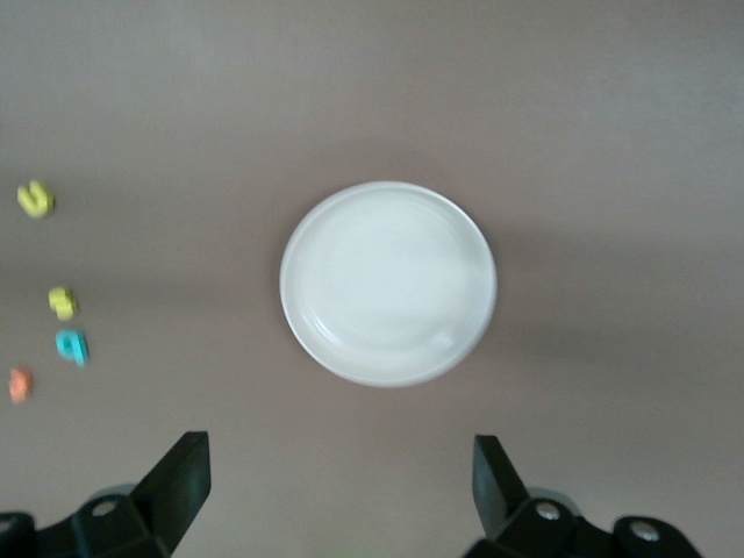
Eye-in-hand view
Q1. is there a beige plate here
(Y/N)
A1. Y

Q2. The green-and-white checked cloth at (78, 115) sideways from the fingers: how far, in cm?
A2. I can't find the green-and-white checked cloth in this picture.

